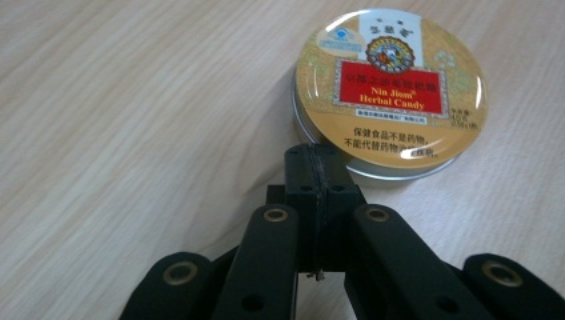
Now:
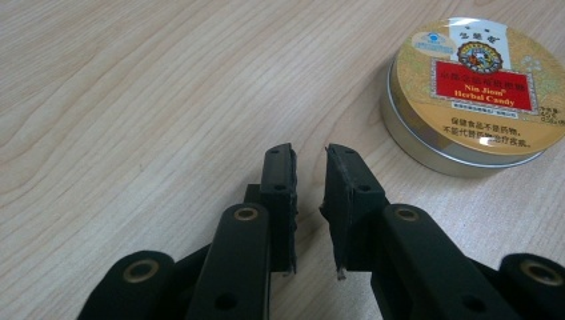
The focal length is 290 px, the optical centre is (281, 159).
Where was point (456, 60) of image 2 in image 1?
[364, 59]
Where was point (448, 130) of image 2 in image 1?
[350, 142]
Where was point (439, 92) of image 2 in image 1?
[342, 98]
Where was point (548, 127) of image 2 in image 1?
[458, 132]
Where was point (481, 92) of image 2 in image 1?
[389, 96]
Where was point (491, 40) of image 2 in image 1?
[403, 34]
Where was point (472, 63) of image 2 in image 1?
[381, 61]
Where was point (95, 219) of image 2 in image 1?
out of view
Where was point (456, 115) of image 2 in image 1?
[359, 124]
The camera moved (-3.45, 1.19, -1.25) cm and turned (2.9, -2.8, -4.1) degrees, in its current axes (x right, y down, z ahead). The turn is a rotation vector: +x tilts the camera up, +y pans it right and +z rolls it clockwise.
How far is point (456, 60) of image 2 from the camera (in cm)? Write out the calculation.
Same point in image 1: (364, 59)
Lens distortion: small
Without the rotation = (364, 59) rotated by (-2.9, 2.8, 4.1) degrees = (385, 80)
Shift in x = 385 - 456 = -71 px
Pixels from centre = 385 - 281 = 104 px
Depth = (focal length * move right - pixels from centre * move ahead) / shift = (290 * (-3.45) - 104 * (-1.25)) / (-71) = (-1000.5 - (-130)) / (-71) = -870.5 / (-71) = 12.3 cm
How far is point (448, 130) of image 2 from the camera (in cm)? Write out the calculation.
Same point in image 1: (350, 142)
Lens distortion: small
Without the rotation = (350, 142) rotated by (-2.9, 2.8, 4.1) degrees = (366, 162)
Shift in x = 366 - 448 = -82 px
Pixels from centre = 366 - 281 = 85 px
Depth = (focal length * move right - pixels from centre * move ahead) / shift = (290 * (-3.45) - 85 * (-1.25)) / (-82) = (-1000.5 - (-106.25)) / (-82) = -894.25 / (-82) = 10.9 cm
